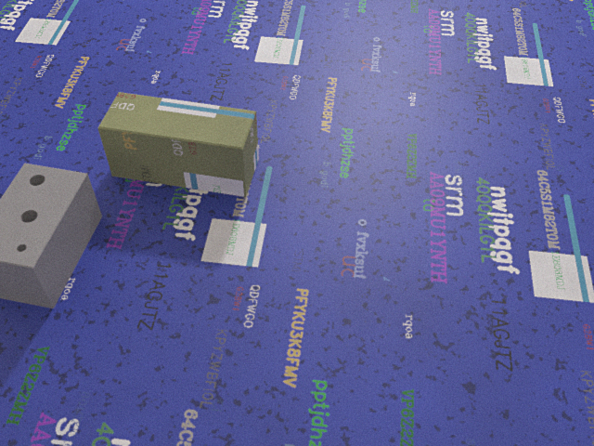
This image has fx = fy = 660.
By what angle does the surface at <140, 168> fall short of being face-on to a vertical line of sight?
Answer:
90 degrees
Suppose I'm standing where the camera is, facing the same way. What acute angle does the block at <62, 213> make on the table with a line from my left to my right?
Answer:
78 degrees
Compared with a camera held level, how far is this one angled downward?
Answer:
50 degrees
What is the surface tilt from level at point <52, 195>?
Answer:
0 degrees
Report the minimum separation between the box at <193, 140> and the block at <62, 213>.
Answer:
29 millimetres
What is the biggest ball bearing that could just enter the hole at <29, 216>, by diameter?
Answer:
8 millimetres
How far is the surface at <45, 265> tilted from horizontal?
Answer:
90 degrees
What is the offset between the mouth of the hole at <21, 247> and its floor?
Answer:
4 millimetres
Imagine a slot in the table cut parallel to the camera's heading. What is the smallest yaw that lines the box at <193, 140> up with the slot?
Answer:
79 degrees
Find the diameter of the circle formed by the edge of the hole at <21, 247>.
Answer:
4 millimetres
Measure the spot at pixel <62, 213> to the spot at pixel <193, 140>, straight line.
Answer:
75 millimetres
